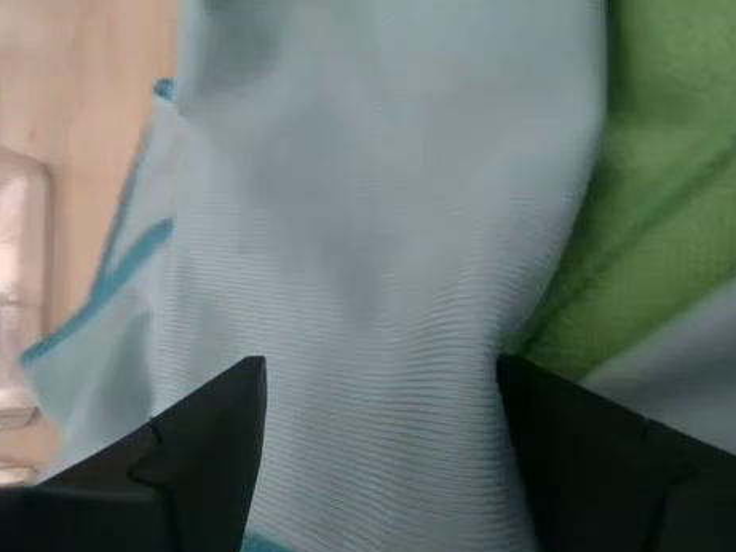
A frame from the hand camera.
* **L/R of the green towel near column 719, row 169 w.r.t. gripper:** right
